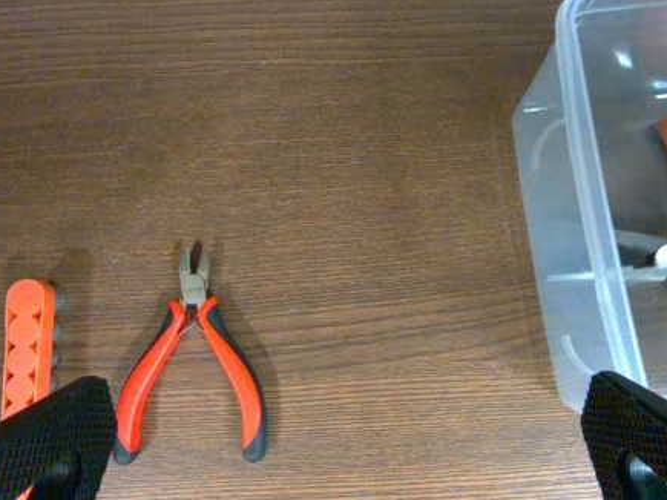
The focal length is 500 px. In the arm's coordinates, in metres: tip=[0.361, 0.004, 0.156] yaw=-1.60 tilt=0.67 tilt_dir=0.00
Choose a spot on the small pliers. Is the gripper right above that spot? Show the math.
Small pliers: pixel (195, 299)
Going straight down, the gripper lands at: (359, 358)
Offset right in the image ≈ -0.084 m
Offset up in the image ≈ 0.029 m
Image right, in the arm's axes = (cos(yaw), sin(yaw)) = (cos(-1.60), sin(-1.60)) = (-0.029, -1.000)
Image up, in the arm's axes = (-sin(yaw), cos(yaw)) = (1.000, -0.029)
Move = offset right * image right + offset up * image up = -0.084 * (-0.029, -1.000) + 0.029 * (1.000, -0.029) = (0.031, 0.083) m
Goal = tip + move = (0.361, 0.004) + (0.031, 0.083) = (0.392, 0.087) m
Length of the move = sqrt(0.031^2 + 0.083^2) = 0.089 m
Lined up (within 0.02 m)? 0.089 >= 0.02, so no
